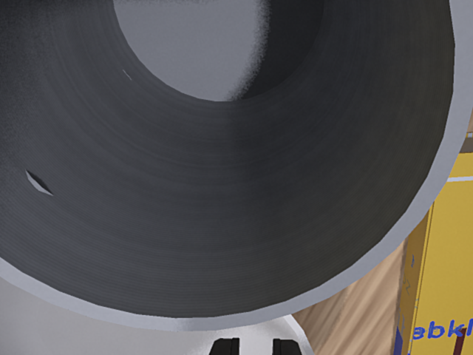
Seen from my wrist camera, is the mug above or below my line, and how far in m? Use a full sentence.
Aligning the fingers with the mug, as seen in the wrist camera, takes a vertical move of 0.050 metres up.
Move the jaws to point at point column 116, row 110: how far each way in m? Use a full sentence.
To center point column 116, row 110 on the tool axis, the gripper moves 0.037 metres left and 0.062 metres up.
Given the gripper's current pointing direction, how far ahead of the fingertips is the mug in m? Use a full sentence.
In the gripper's forward direction, the gap from the tips to the mug measures 0.027 metres.
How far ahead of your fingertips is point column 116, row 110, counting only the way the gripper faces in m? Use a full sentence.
The forward offset of point column 116, row 110 from the gripper's fingertips along the gripper's axis is 0.025 metres.
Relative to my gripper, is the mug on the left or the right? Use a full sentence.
In the photo, the mug is found to the left of the gripper.
